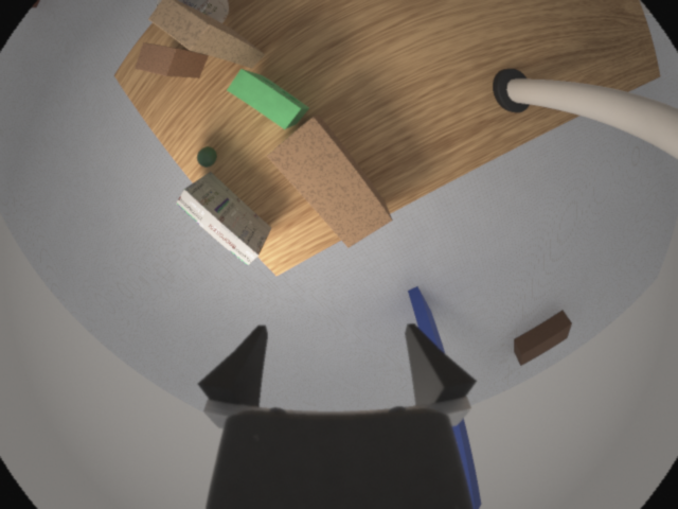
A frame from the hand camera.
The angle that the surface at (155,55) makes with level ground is 0°.
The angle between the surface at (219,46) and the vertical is 0°.
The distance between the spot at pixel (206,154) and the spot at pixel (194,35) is 24.7 cm.
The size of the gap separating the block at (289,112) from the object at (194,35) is 2.3 cm.
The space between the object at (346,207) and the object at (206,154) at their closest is 11.9 cm.
